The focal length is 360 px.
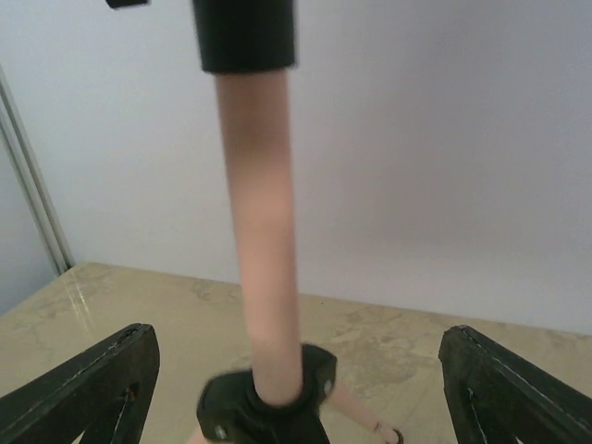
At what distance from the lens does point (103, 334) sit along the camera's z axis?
57.7 cm

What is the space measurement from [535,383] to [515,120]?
0.464 m

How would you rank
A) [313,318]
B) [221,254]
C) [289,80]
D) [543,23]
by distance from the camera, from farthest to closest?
[221,254]
[313,318]
[289,80]
[543,23]

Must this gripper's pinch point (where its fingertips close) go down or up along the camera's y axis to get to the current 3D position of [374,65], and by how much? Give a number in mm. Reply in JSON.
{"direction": "up", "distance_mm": 229}

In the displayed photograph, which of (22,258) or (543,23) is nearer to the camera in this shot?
(543,23)

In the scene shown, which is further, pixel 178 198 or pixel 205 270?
pixel 205 270

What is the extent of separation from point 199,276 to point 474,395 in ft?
2.185

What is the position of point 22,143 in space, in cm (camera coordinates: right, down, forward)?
(-50.6, -14.1, 66.3)

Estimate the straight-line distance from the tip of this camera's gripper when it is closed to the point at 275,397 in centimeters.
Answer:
5.3

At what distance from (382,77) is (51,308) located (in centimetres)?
66.9

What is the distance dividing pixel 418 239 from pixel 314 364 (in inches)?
16.82

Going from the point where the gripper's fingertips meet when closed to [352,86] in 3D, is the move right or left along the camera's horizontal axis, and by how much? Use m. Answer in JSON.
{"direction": "right", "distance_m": 0.074}

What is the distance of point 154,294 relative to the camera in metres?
0.665

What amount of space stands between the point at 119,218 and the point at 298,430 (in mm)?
656

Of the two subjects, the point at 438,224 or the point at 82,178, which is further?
the point at 82,178

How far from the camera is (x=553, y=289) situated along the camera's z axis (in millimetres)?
519

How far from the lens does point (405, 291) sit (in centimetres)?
58.9

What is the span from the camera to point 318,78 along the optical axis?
0.480 metres

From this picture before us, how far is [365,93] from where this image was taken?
1.553ft

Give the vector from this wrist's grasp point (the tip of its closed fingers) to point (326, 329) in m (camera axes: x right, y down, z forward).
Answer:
(0.047, 0.138, 0.470)

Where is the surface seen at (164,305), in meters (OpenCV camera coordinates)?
(-0.232, 0.150, 0.634)

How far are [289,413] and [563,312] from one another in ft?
1.839

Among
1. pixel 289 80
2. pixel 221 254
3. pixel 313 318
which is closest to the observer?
pixel 289 80

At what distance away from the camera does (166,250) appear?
2.283 feet

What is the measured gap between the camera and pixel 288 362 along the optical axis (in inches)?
5.16

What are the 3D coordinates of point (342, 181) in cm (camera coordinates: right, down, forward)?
(6.9, -5.6, 53.6)

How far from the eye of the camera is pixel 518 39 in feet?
1.321
